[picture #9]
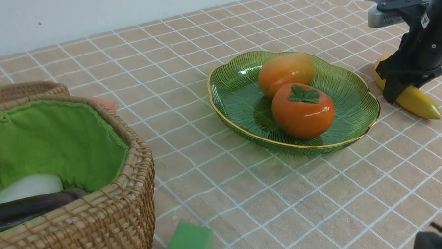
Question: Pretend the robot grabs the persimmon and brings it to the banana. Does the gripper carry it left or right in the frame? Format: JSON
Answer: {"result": "right"}

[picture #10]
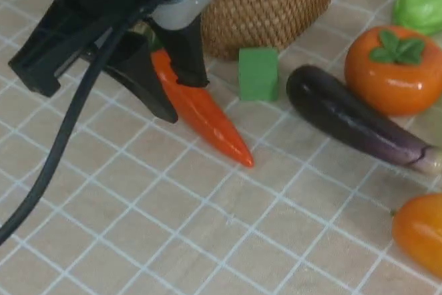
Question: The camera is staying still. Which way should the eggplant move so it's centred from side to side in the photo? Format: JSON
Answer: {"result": "left"}

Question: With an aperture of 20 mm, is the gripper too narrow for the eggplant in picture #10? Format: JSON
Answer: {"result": true}

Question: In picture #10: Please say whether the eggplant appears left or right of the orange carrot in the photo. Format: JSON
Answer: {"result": "right"}

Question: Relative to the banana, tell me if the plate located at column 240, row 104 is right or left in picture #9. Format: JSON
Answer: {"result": "left"}

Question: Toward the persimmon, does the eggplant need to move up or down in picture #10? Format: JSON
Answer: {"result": "up"}

